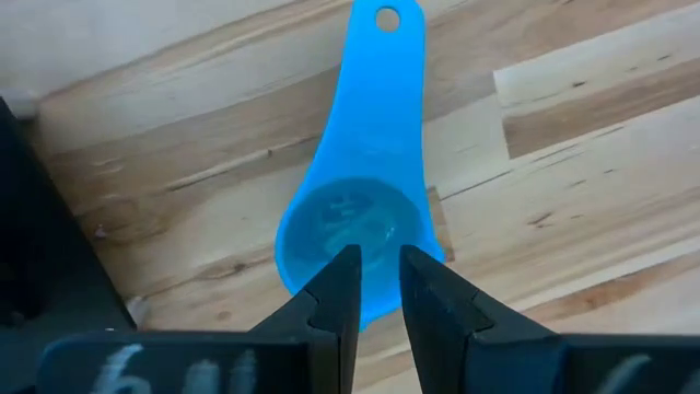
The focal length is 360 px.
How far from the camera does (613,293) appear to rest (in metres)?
0.205

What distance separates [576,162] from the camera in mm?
181

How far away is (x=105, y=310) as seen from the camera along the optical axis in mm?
156

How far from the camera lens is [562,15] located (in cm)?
16.2

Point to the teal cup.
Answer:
(356,223)

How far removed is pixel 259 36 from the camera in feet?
0.504

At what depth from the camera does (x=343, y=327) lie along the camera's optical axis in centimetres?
6.1

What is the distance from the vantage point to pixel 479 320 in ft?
0.205

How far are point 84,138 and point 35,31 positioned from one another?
0.045 m

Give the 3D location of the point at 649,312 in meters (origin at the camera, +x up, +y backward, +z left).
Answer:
(-0.067, -0.210, -0.178)

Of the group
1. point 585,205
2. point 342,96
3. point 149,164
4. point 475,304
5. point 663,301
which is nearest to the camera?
point 475,304

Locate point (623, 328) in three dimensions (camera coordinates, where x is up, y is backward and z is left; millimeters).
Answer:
(-78, -212, -164)

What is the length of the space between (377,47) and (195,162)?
0.098 m

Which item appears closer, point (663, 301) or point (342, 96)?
point (342, 96)

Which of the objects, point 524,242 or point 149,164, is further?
point 524,242

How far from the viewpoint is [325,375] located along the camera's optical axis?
1.56 inches

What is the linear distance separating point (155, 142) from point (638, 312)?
11.07 inches

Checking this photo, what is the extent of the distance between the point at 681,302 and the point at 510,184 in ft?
0.454
